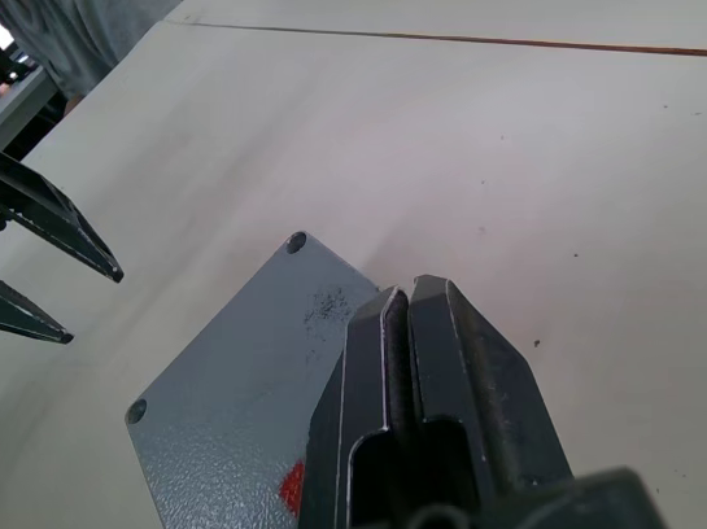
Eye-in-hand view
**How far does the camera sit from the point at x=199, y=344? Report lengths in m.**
0.140 metres.

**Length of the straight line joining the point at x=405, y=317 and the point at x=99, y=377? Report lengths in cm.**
22.0 centimetres.

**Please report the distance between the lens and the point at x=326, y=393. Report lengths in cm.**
7.4 centimetres.

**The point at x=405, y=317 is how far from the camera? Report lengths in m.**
0.086 metres.

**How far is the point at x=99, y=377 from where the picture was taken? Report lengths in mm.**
255 millimetres.

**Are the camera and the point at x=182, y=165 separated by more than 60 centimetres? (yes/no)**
No.

